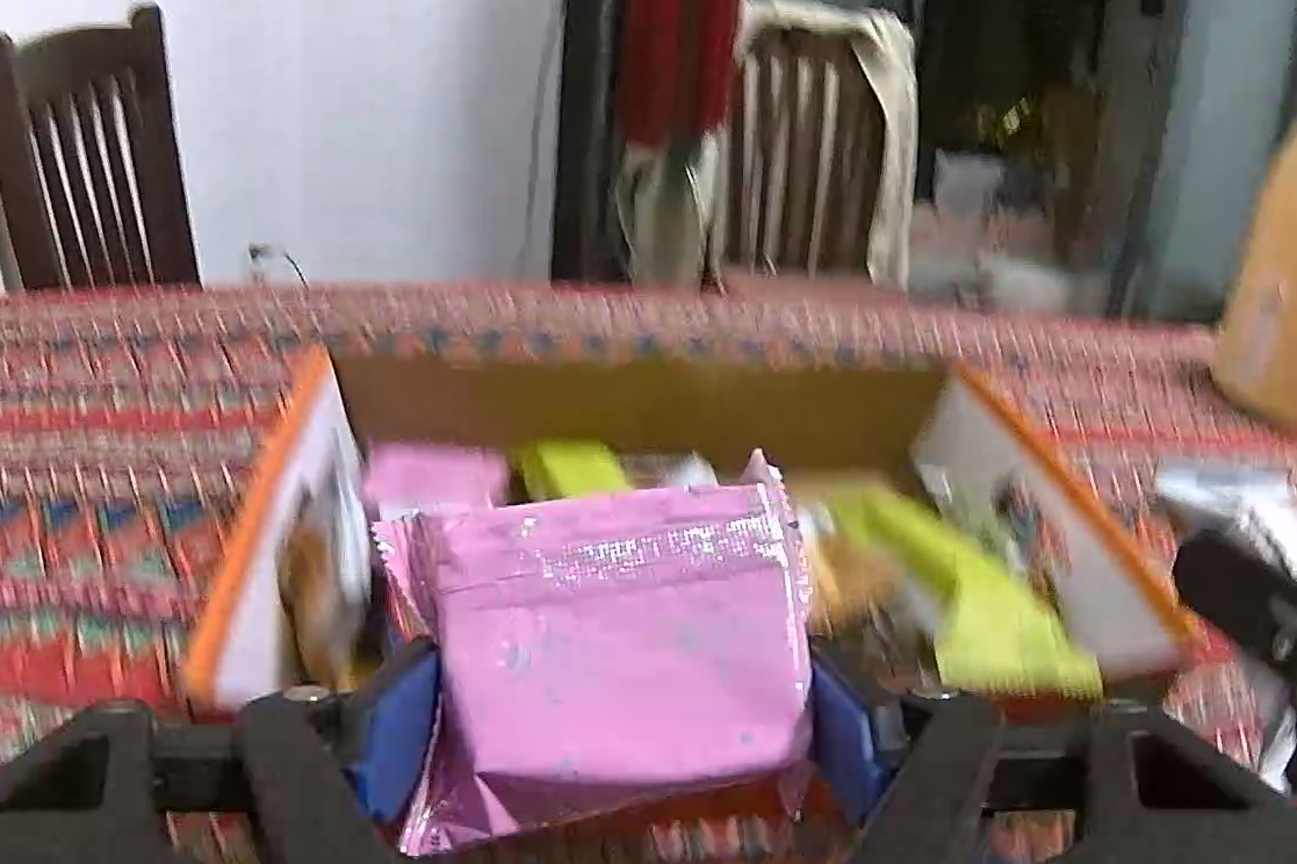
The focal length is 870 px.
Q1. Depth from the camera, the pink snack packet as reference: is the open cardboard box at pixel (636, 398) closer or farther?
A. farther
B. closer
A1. A

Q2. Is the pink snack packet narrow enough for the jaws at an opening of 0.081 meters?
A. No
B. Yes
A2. B

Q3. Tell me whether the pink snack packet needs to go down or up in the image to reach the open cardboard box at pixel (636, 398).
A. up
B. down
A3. A

